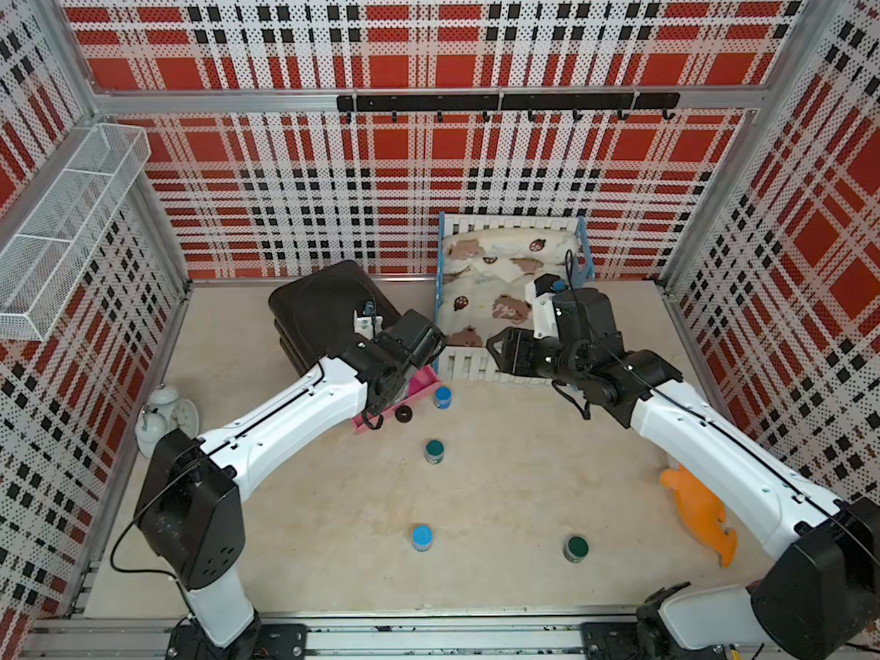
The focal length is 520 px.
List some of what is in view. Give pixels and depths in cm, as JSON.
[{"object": "dark green paint can", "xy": [575, 550], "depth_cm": 81.6}]
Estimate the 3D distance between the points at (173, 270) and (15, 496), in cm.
60.0
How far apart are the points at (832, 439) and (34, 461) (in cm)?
123.6
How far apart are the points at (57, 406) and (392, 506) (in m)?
0.578
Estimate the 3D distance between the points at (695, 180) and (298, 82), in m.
0.813
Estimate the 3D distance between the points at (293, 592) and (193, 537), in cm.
43.6
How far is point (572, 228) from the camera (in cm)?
105.8
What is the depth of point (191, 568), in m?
0.451
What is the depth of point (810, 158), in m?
0.851
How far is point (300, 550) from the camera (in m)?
0.846
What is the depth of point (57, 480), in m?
0.833
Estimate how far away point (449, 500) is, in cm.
89.5
